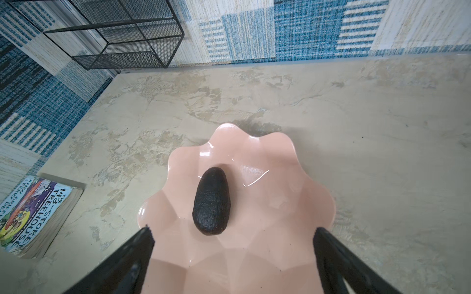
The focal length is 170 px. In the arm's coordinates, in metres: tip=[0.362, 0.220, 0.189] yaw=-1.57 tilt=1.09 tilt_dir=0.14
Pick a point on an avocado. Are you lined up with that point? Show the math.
Avocado: pixel (211, 201)
Spot straight below the gripper: (262, 255)
Gap right in the picture ≈ -0.058 m
Gap up in the picture ≈ 0.060 m
Picture right, in the arm's axes = (cos(yaw), sin(yaw)) = (cos(-1.57), sin(-1.57)) = (0.001, -1.000)
Picture up, in the arm's axes = (-sin(yaw), cos(yaw)) = (1.000, 0.001)
Move = gap right * picture right + gap up * picture up = -0.058 * (0.001, -1.000) + 0.060 * (1.000, 0.001) = (0.060, 0.058) m
Target = tip + move = (0.362, 0.220) + (0.060, 0.058) = (0.422, 0.278) m
Length of the move = sqrt(0.060^2 + 0.058^2) = 0.083 m
Lined up (within 0.02 m)? 0.083 >= 0.02, so no
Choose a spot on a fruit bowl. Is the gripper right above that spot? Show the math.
Fruit bowl: pixel (280, 198)
Spot straight below the gripper: (262, 255)
Gap right in the picture ≈ 0.035 m
Gap up in the picture ≈ 0.065 m
Picture right, in the arm's axes = (cos(yaw), sin(yaw)) = (cos(-1.57), sin(-1.57)) = (0.001, -1.000)
Picture up, in the arm's axes = (-sin(yaw), cos(yaw)) = (1.000, 0.001)
Move = gap right * picture right + gap up * picture up = 0.035 * (0.001, -1.000) + 0.065 * (1.000, 0.001) = (0.065, -0.035) m
Target = tip + move = (0.362, 0.220) + (0.065, -0.035) = (0.427, 0.185) m
Length of the move = sqrt(0.065^2 + (-0.035)^2) = 0.074 m
Lined up (within 0.02 m)? 0.074 >= 0.02, so no
